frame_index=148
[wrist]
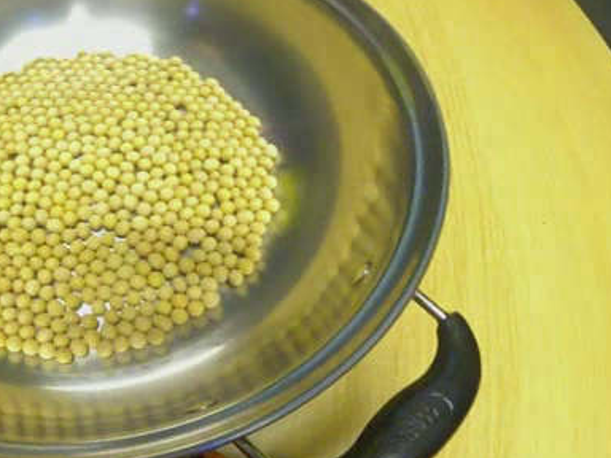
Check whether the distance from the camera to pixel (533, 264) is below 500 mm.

Yes.

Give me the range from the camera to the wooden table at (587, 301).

260 mm.

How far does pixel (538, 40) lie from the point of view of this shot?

405 mm.

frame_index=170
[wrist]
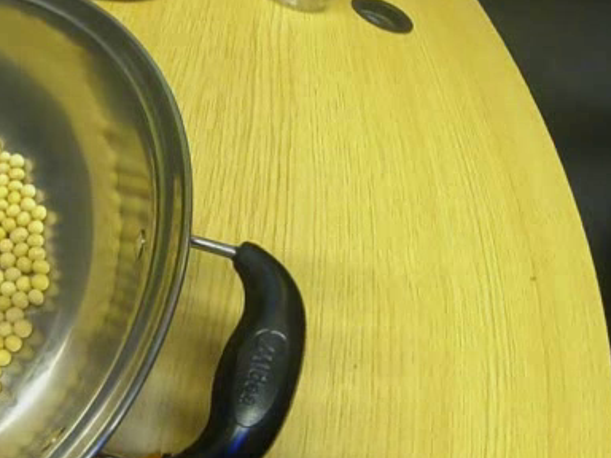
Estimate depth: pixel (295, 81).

308 mm.

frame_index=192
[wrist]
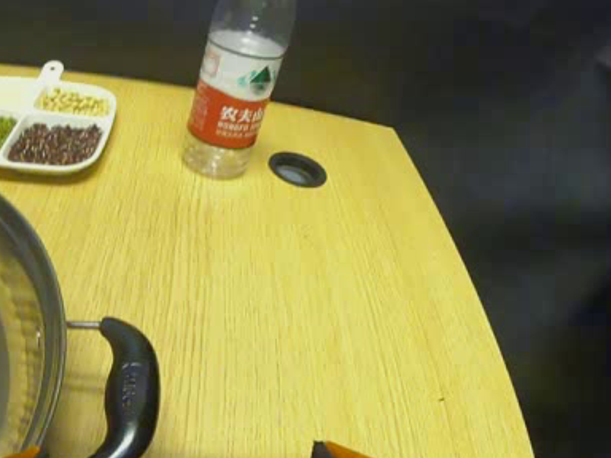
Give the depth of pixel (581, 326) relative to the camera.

607 mm.

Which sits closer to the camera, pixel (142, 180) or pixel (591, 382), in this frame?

Pixel (142, 180).

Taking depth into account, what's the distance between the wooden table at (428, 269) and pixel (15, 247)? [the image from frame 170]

194 mm.

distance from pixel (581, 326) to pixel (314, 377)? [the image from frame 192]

490 mm.

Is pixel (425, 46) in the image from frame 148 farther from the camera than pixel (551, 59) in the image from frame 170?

No.

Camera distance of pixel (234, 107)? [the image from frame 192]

379 mm.

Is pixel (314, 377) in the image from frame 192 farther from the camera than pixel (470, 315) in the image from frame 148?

Yes.

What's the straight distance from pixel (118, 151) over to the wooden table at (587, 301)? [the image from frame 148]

262 mm.

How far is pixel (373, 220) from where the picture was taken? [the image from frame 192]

441 mm.

